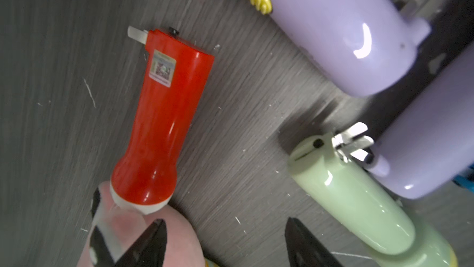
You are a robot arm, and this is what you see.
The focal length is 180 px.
In its own frame, the gripper should go toward the red flashlight @ column 144, row 178 by 5 centimeters to the left and 0 centimeters up.
Along the tool axis, the red flashlight @ column 144, row 178 sits beyond the tool tip by 3 centimeters.
